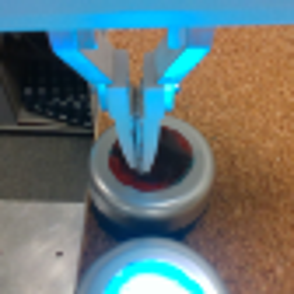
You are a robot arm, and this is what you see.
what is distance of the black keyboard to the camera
1760 millimetres, roughly.
